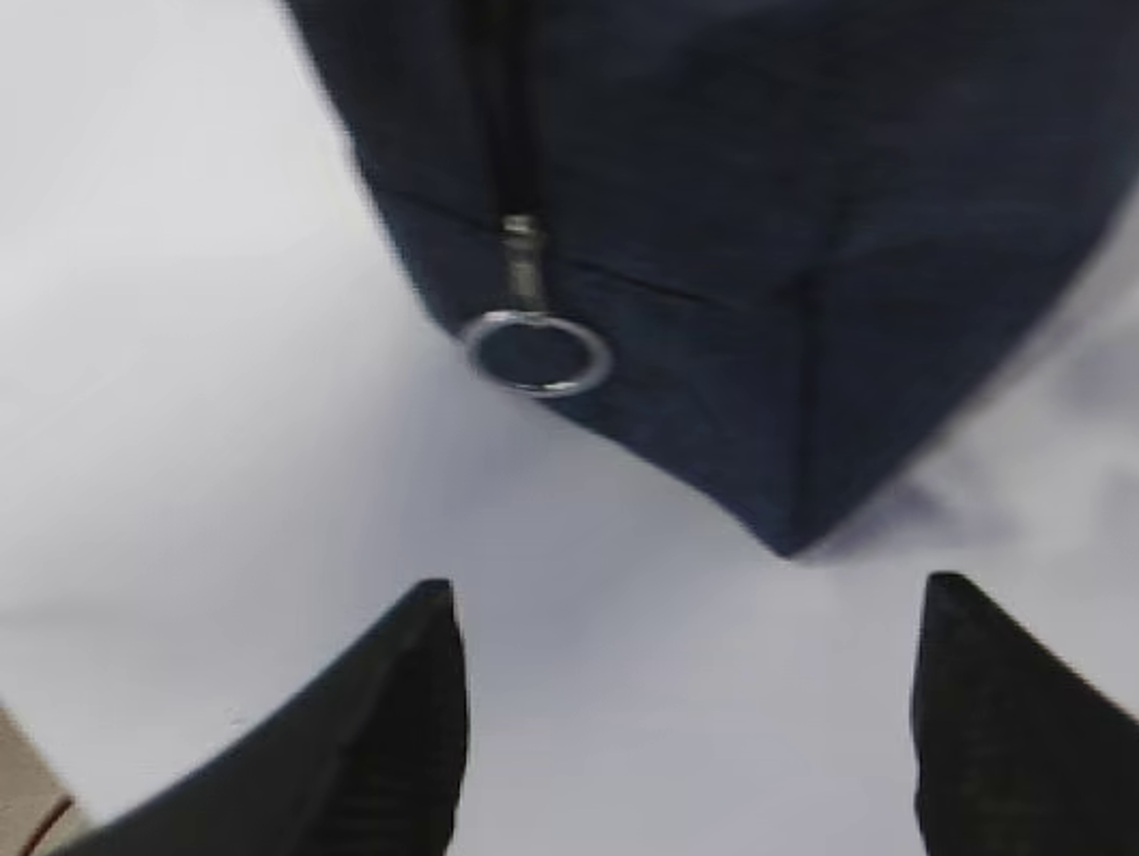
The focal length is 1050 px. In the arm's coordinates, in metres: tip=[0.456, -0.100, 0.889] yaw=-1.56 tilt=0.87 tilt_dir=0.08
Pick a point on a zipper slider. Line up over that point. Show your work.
Zipper slider: pixel (523, 239)
Spot straight below the gripper: (717, 784)
Error right in the image ≈ -0.032 m
Error up in the image ≈ 0.089 m
Image right, in the arm's axes = (cos(yaw), sin(yaw)) = (cos(-1.56), sin(-1.56)) = (0.011, -1.000)
Image up, in the arm's axes = (-sin(yaw), cos(yaw)) = (1.000, 0.011)
Move = error right × image right + error up × image up = -0.032 × (0.011, -1.000) + 0.089 × (1.000, 0.011) = (0.089, 0.033) m
New position = tip + move = (0.456, -0.100) + (0.089, 0.033) = (0.545, -0.067) m
Length of the move = √(0.089² + 0.033²) = 0.095 m
Lined up to begin with (within 0.02 m)? 0.095 ≥ 0.02, so no
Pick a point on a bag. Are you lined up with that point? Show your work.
Bag: pixel (738, 207)
Spot straight below the gripper: (717, 784)
Error right in the image ≈ 0.009 m
Error up in the image ≈ 0.073 m
Image right, in the arm's axes = (cos(yaw), sin(yaw)) = (cos(-1.56), sin(-1.56)) = (0.011, -1.000)
Image up, in the arm's axes = (-sin(yaw), cos(yaw)) = (1.000, 0.011)
Move = error right × image right + error up × image up = 0.009 × (0.011, -1.000) + 0.073 × (1.000, 0.011) = (0.073, -0.008) m
New position = tip + move = (0.456, -0.100) + (0.073, -0.008) = (0.529, -0.108) m
Length of the move = √(0.073² + (-0.008)²) = 0.073 m
Lined up (within 0.02 m)? 0.073 ≥ 0.02, so no
